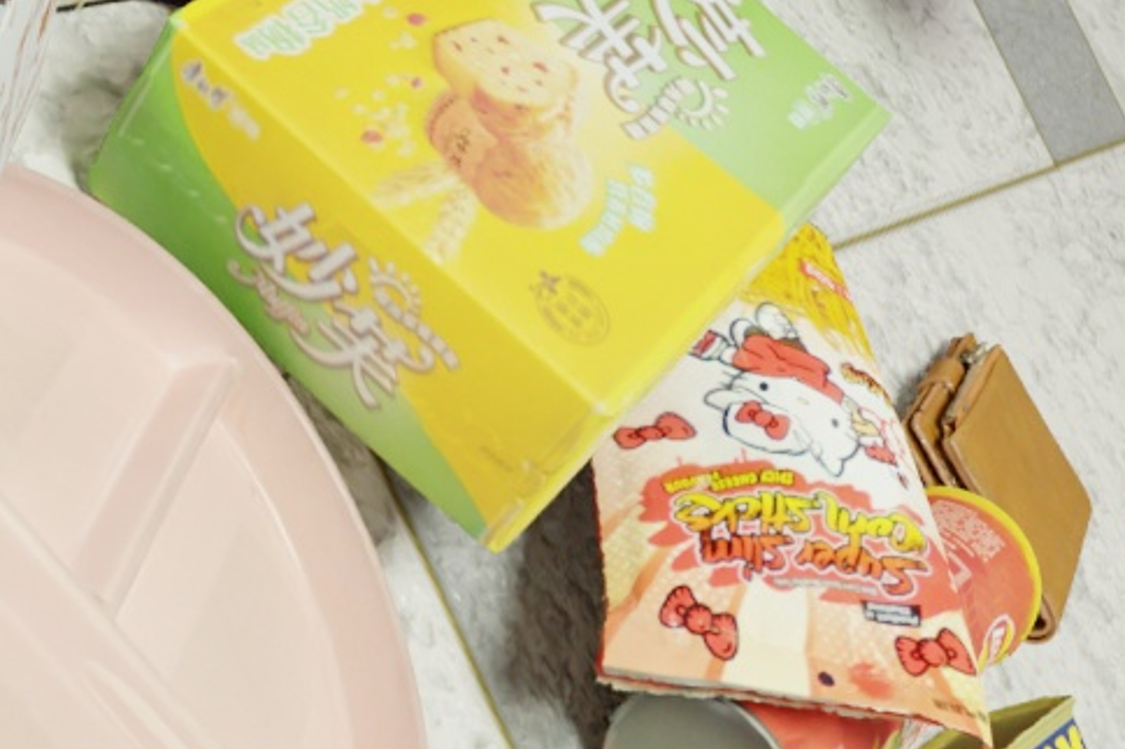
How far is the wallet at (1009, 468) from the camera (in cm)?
90.5
